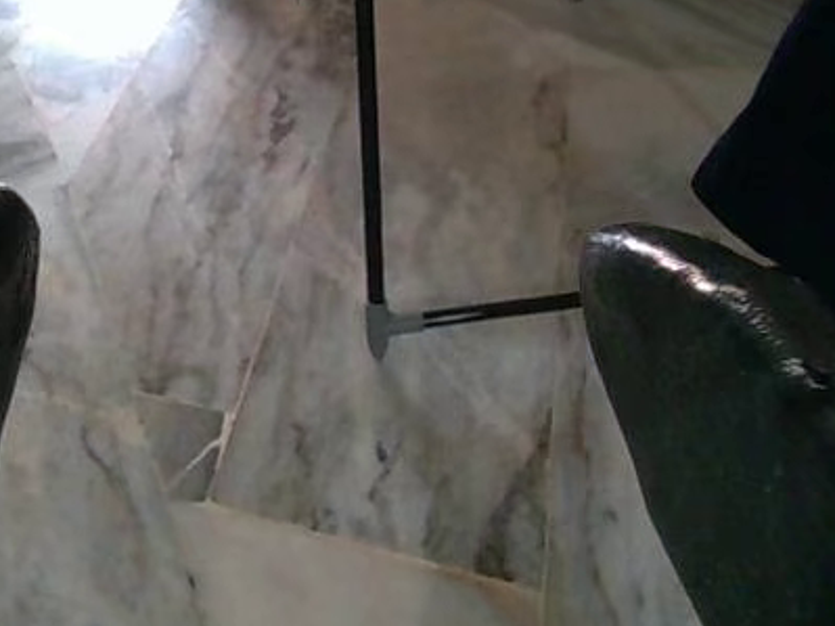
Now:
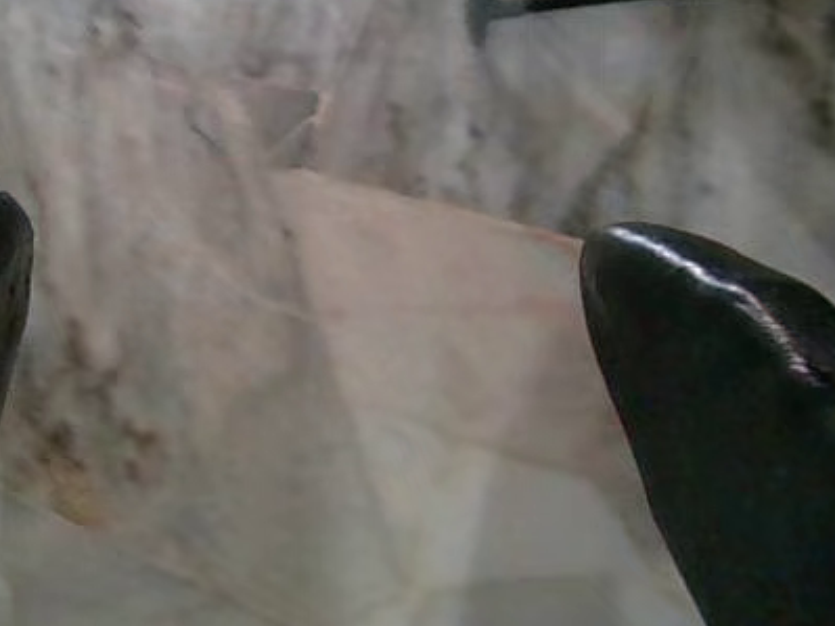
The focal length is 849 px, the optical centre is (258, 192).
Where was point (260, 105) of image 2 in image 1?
[160, 425]
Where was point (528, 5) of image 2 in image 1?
[425, 320]
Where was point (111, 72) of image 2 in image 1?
hidden
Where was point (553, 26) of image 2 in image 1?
[449, 336]
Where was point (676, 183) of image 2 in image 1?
[582, 510]
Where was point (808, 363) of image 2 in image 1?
on the gripper
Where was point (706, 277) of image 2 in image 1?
on the gripper
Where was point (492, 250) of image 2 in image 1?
[407, 593]
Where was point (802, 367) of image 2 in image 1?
on the gripper
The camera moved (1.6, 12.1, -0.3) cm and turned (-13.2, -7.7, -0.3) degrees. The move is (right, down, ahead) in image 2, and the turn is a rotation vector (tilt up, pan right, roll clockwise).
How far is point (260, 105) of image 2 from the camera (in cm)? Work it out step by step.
Same point in image 1: (160, 425)
Lens distortion: small
Corrected for the turn = (160, 425) rotated by (13.2, 7.7, 0.3) degrees = (276, 223)
Disparity in y = 223 - 105 = 118 px
Pixels from centre = 223 - 192 = 31 px
Depth = (focal length * move down - pixels from centre * move ahead) / disparity = (849 * 12.1 - 31 * (-0.3)) / 118 = (10272.9 - (-9.3)) / 118 = 10282.2 / 118 = 87.1 cm
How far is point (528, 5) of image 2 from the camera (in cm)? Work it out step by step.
Same point in image 1: (425, 320)
Lens distortion: small
Corrected for the turn = (425, 320) rotated by (13.2, 7.7, 0.3) degrees = (546, 125)
Disparity in y = 125 - 5 = 120 px
Pixels from centre = 125 - 192 = -67 px
Depth = (focal length * move down - pixels from centre * move ahead) / disparity = (849 * 12.1 - (-67) * (-0.3)) / 120 = (10272.9 - 20.1) / 120 = 10252.8 / 120 = 85.4 cm
